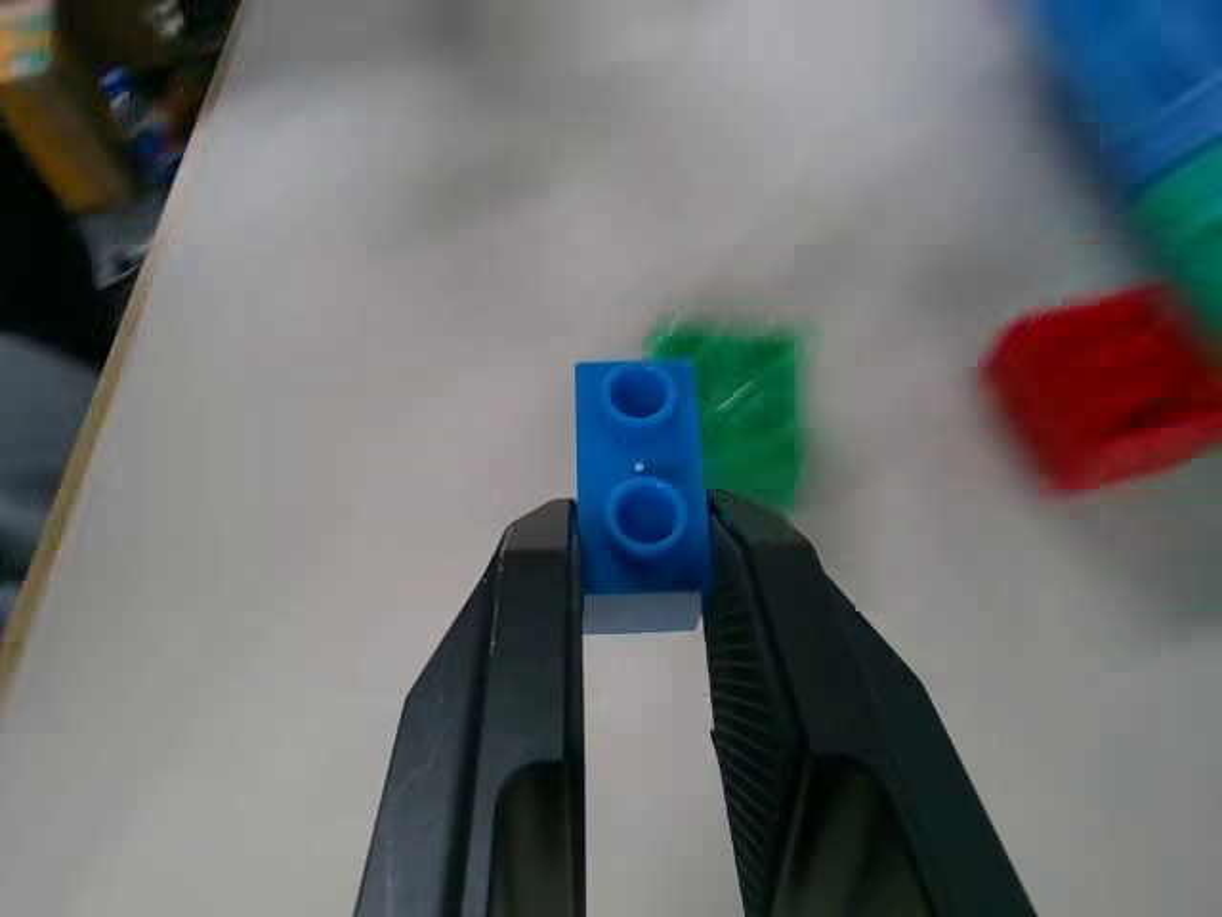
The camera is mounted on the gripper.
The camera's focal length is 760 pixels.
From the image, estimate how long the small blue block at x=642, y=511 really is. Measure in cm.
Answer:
Approximately 3.0 centimetres
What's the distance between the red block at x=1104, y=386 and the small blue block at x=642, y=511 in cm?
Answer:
Approximately 10.9 centimetres
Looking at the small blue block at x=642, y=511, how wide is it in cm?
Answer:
Approximately 1.5 centimetres
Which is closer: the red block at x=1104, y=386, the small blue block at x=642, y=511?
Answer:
The small blue block
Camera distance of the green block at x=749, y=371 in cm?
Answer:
Approximately 15.0 centimetres
